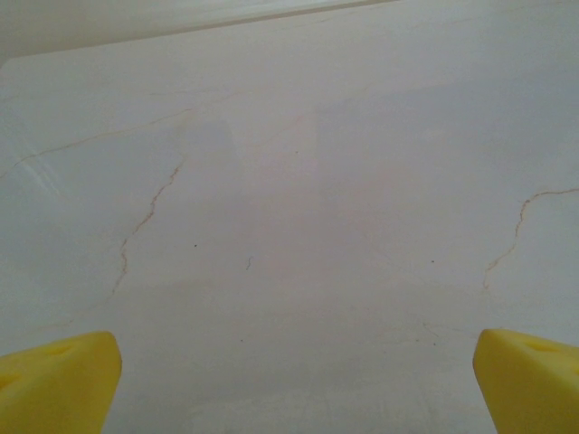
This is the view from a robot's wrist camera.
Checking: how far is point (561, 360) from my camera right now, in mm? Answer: 73 mm
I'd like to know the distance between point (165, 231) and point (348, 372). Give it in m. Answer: 0.124 m
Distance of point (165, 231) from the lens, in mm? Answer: 202 mm
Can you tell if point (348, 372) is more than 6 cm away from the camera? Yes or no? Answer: yes
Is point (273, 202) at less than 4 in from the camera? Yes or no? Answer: no
